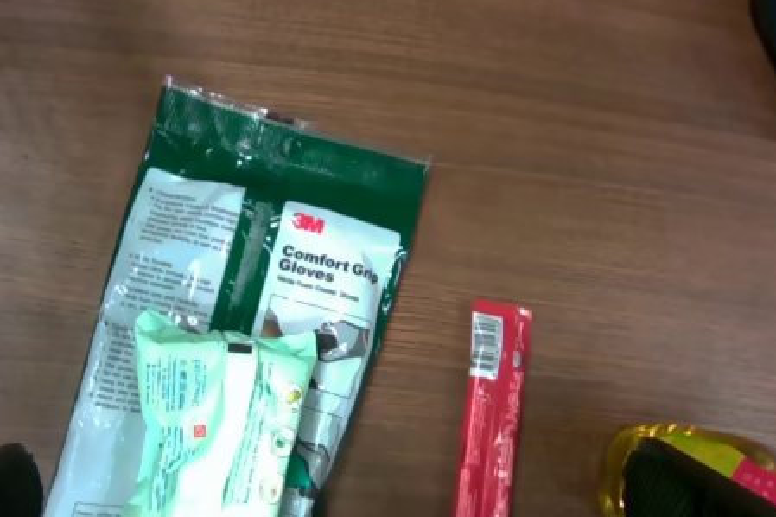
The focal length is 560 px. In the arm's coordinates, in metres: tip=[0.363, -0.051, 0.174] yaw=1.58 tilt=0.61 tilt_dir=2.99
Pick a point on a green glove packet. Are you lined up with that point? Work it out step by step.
Green glove packet: at (280, 275)
Spot straight below the gripper: (292, 403)
Offset right in the picture ~ -0.006 m
Offset up in the picture ~ 0.058 m
Picture right, in the arm's axes = (cos(yaw), sin(yaw)) = (cos(1.58), sin(1.58)) = (-0.009, 1.000)
Picture up, in the arm's axes = (-sin(yaw), cos(yaw)) = (-1.000, -0.009)
Move = offset right * picture right + offset up * picture up = -0.006 * (-0.009, 1.000) + 0.058 * (-1.000, -0.009) = (-0.058, -0.007) m
New position = tip + move = (0.363, -0.051) + (-0.058, -0.007) = (0.305, -0.058) m
Distance to move = sqrt((-0.058)**2 + (-0.007)**2) = 0.058 m
Lined up (within 0.02 m)? 0.058 >= 0.02, so no
